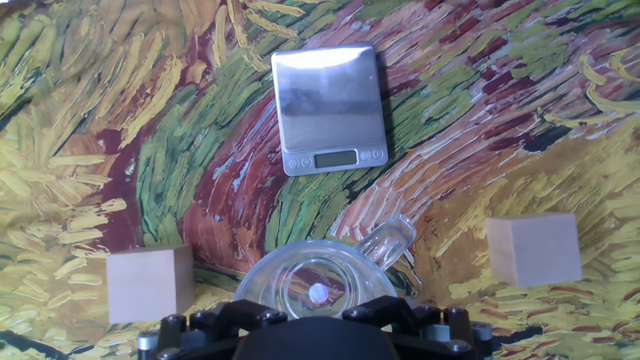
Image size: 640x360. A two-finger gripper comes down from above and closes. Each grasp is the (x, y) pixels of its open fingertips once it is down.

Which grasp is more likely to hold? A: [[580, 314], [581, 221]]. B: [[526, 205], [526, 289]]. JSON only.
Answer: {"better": "B", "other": "slips"}

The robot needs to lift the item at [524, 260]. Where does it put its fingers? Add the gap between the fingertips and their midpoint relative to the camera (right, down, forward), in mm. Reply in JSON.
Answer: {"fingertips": [[525, 201], [532, 294]], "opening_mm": 87, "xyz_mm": [195, 68, 429]}

